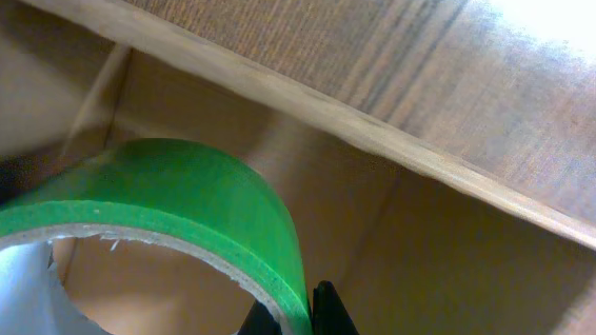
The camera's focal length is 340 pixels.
From the spot at pixel (269, 46), how far is the spot at pixel (392, 204)? (Unit: meters) Format: JSON
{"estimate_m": 0.092}
What depth does the camera see the spot at pixel (269, 46) at? (Unit: meters) Format: JSON
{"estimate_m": 0.144}
Is the spot at pixel (500, 309) farther from the camera than the spot at pixel (121, 263)? Format: JSON
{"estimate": false}
Measure the straight-line distance from the spot at pixel (60, 204) to the spot at pixel (381, 159). (Unit: meters) Format: JSON
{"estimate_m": 0.131}
Is the spot at pixel (392, 204) more remote from the camera than the spot at pixel (540, 229)? Format: JSON
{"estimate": true}
Estimate depth: the spot at pixel (381, 159). (Unit: meters) Format: JSON
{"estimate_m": 0.163}
distance from camera to the spot at pixel (60, 204)? (Unit: meters) Format: JSON
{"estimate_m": 0.063}
I want to know how far the spot at pixel (121, 263) is from the spot at pixel (500, 309). (Unit: meters) Format: JSON
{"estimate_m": 0.161}
